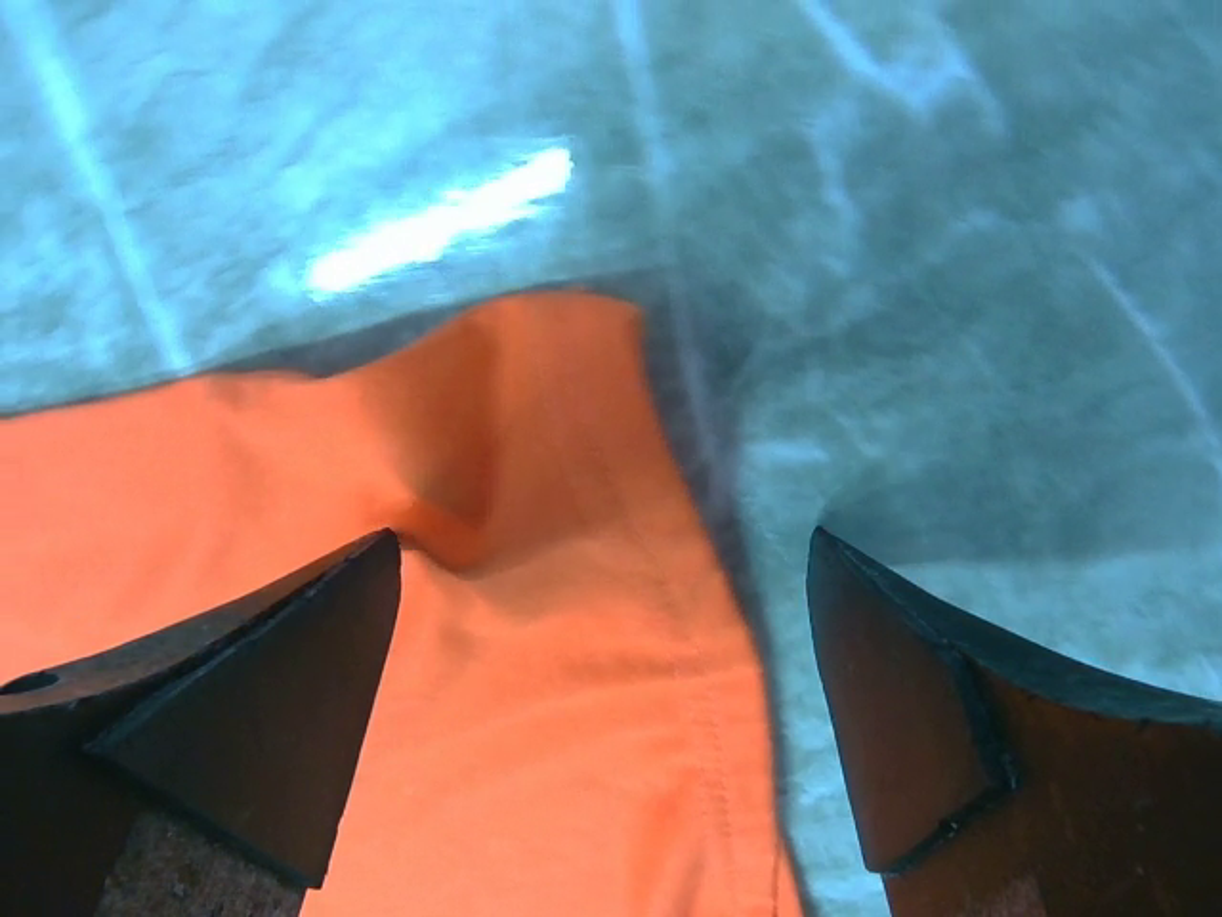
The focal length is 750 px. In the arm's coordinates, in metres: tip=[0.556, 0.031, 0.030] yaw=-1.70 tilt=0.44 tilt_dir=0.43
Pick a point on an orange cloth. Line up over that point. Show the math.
Orange cloth: at (566, 759)
Spot straight below the gripper: (608, 527)
Error right in the image ≈ -0.015 m
Error up in the image ≈ -0.081 m
Image right, in the arm's axes = (cos(yaw), sin(yaw)) = (cos(-1.70), sin(-1.70)) = (-0.129, -0.992)
Image up, in the arm's axes = (-sin(yaw), cos(yaw)) = (0.992, -0.129)
Move = error right × image right + error up × image up = -0.015 × (-0.129, -0.992) + (-0.081) × (0.992, -0.129) = (-0.078, 0.025) m
Goal = tip + move = (0.556, 0.031) + (-0.078, 0.025) = (0.478, 0.056) m
Distance to move = √((-0.078)² + 0.025²) = 0.082 m
Lined up already (within 0.02 m)? 0.082 ≥ 0.02, so no
